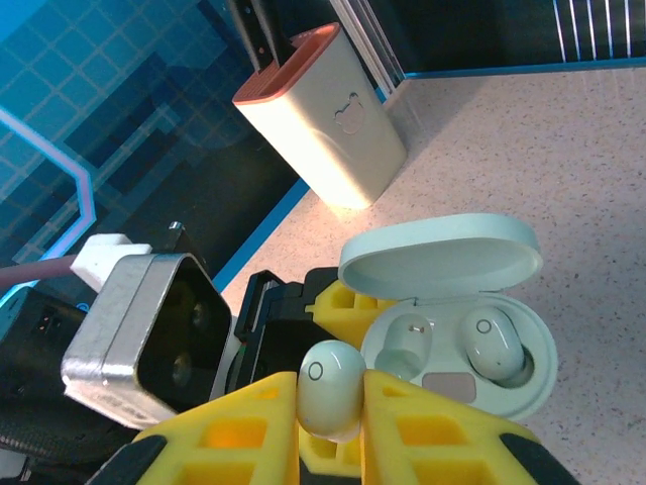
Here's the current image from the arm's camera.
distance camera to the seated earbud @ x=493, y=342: 4.4 inches.
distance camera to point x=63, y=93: 19.8 inches.
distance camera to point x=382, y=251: 4.4 inches.
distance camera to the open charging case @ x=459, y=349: 4.7 inches.
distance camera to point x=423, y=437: 2.8 inches.
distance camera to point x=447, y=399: 3.0 inches.
